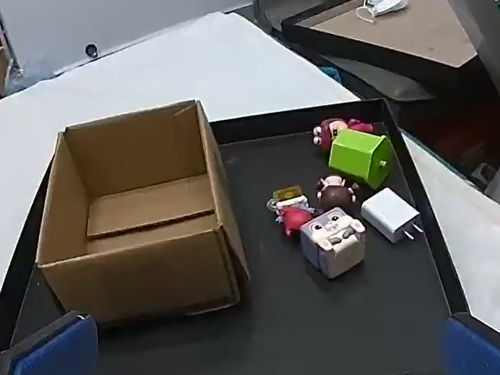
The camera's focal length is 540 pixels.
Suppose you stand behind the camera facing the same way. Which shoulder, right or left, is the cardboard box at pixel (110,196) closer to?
Left.
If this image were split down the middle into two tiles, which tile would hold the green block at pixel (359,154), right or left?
Right.
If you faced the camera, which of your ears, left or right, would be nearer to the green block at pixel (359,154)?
Left.
